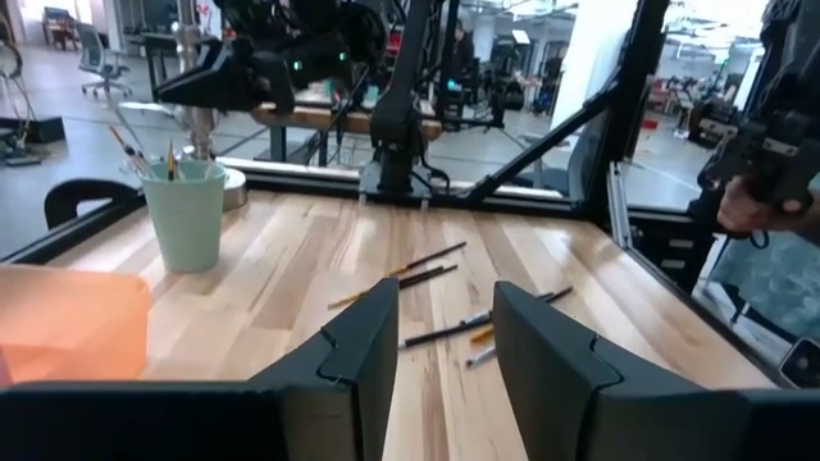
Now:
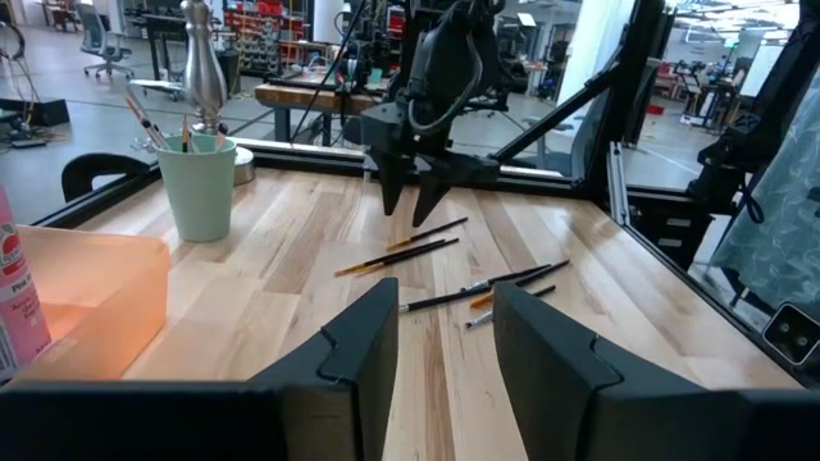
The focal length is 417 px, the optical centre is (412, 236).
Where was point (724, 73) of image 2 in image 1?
[716, 88]
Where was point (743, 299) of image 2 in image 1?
[744, 314]
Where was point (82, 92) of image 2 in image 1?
[79, 110]
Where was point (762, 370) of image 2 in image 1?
hidden
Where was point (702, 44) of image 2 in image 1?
[693, 60]
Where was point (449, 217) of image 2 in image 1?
[446, 241]
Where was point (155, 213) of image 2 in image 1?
[140, 241]
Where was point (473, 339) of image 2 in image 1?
[474, 379]
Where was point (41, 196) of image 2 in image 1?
[35, 215]
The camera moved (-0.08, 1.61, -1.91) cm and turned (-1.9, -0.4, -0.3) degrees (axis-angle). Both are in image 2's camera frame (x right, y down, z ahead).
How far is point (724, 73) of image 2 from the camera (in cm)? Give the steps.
Same point in image 1: (716, 88)
Lens distortion: small
With the camera's turn undone = (716, 88) rotated by (1.9, 0.4, 0.3) degrees = (725, 73)
Parallax in x = 725 - 724 = 1 px, too small to triangulate
Depth by eye ≈ 410.9 cm
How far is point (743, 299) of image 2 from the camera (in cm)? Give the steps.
Same point in image 1: (744, 314)
Lens distortion: small
With the camera's turn undone = (744, 314) rotated by (1.9, 0.4, 0.3) degrees = (746, 302)
Parallax in x = 746 - 743 = 3 px, too small to triangulate
Depth by eye ≈ 247.4 cm
